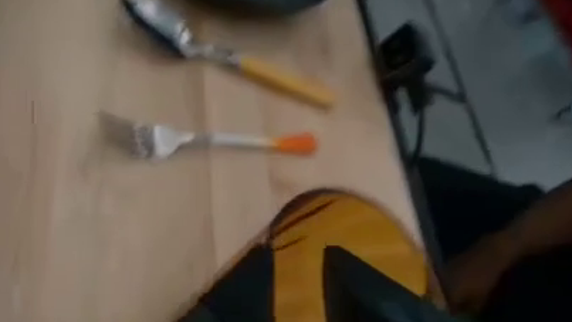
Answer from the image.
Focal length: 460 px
[request] Where along the depth axis is pixel (501,48), counting from the camera, in centimetres? No need to be exact.
[reply] 332
[request] Where along the depth axis is pixel (257,165), counting from the camera, in centimetres? No need to be exact.
[reply] 31
[request] Where along the depth axis is pixel (53,297), counting from the camera, in centimetres? No need to be exact.
[reply] 20
[request] Where along the depth axis is pixel (229,206), counting from the camera, in centimetres? No need to be exact.
[reply] 28
[request] Where along the depth axis is pixel (500,138), counting from the camera, in centimetres? No need to be exact.
[reply] 263
[request] Where along the depth axis is pixel (50,270), counting from the camera, in centimetres? No need to be exact.
[reply] 21
